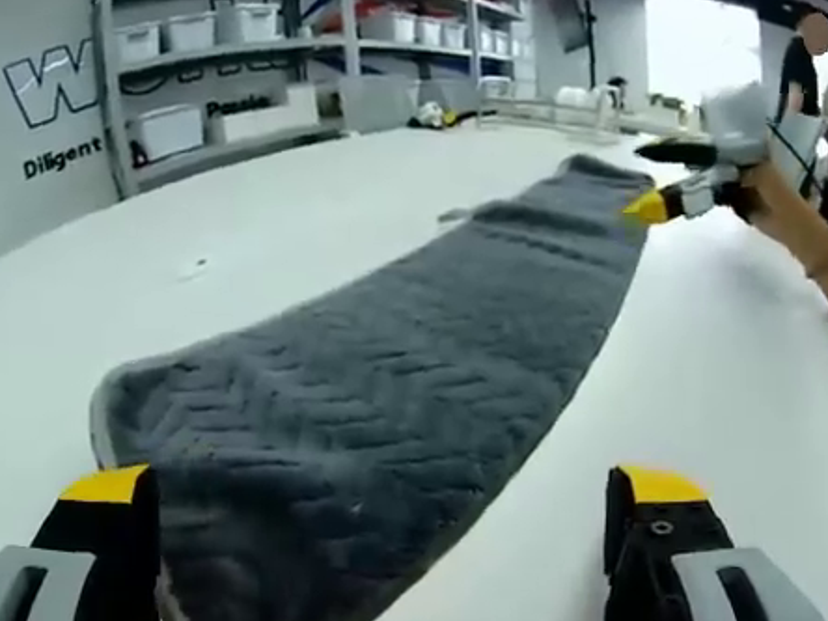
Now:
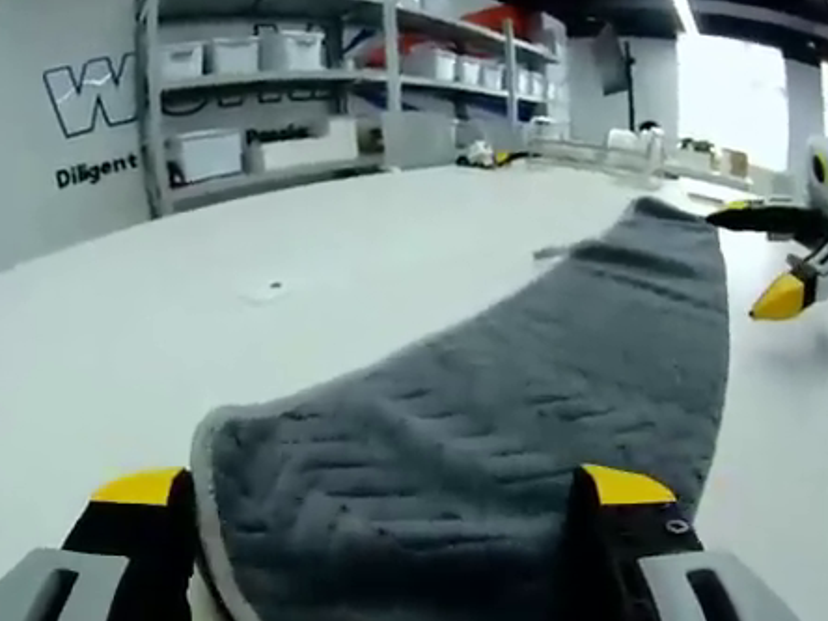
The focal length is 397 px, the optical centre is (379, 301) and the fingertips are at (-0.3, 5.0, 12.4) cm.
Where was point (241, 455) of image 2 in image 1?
[130, 401]
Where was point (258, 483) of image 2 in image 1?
[143, 422]
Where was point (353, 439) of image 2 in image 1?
[218, 387]
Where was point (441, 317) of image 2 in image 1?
[327, 281]
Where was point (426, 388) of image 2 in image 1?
[285, 345]
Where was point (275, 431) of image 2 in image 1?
[164, 383]
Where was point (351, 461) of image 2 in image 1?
[212, 404]
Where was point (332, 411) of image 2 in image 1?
[206, 364]
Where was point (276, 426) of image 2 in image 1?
[166, 379]
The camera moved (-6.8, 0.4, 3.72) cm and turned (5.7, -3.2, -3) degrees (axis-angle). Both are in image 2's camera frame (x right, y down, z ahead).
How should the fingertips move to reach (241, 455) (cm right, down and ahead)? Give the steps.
Same point in image 1: (130, 401)
Lens distortion: too large to triangulate
Depth ≈ 13.9 cm
Right of the camera ≈ -5.4 cm
Down from the camera ≈ 6.0 cm
Offset = (right, down, depth) - fingertips = (-5.4, 6.0, 13.9) - (-0.3, 5.0, 12.4) = (-5.1, 1.0, 1.5) cm
Would closing now pinch that exact spot? no
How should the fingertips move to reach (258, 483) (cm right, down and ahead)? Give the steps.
Same point in image 1: (143, 422)
Lens distortion: too large to triangulate
Depth ≈ 13.2 cm
Right of the camera ≈ -4.5 cm
Down from the camera ≈ 6.8 cm
Offset = (right, down, depth) - fingertips = (-4.5, 6.8, 13.2) - (-0.3, 5.0, 12.4) = (-4.2, 1.8, 0.8) cm
Would closing now pinch that exact spot? maybe
